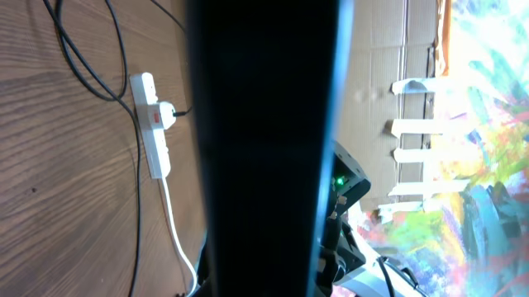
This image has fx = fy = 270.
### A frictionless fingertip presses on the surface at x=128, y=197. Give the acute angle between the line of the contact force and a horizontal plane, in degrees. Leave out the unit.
90

